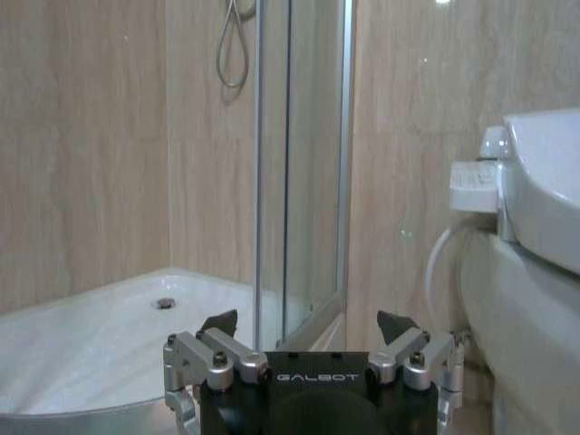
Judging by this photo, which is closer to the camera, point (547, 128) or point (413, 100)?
point (547, 128)

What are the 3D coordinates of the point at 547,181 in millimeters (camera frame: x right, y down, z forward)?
(326, -40, 372)

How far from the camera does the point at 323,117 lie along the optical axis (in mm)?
799

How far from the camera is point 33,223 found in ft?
2.935

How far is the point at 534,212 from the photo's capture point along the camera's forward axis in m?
0.386

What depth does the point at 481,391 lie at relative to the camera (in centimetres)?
81.1

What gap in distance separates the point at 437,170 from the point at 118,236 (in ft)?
3.682

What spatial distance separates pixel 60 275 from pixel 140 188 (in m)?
0.348

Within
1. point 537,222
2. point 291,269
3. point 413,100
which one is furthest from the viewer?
point 413,100

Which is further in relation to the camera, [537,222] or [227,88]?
[227,88]

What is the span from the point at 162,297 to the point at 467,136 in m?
1.090

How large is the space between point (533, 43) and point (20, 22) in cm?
141.3

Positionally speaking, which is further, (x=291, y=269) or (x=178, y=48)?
(x=178, y=48)

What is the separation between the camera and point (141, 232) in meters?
1.180

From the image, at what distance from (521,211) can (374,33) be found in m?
0.664

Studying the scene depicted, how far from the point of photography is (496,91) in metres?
0.801

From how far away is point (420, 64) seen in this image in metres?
0.883

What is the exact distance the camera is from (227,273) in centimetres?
125.9

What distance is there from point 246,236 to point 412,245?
63.0cm

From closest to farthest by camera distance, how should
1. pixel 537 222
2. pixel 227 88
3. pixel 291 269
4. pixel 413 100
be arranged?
pixel 537 222, pixel 291 269, pixel 413 100, pixel 227 88

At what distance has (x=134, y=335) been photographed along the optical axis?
0.869m

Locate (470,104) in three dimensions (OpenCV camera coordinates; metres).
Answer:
(0.508, -0.253, 0.832)

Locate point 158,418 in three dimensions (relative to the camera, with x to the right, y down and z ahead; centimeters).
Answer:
(-24.9, 27.3, 54.7)
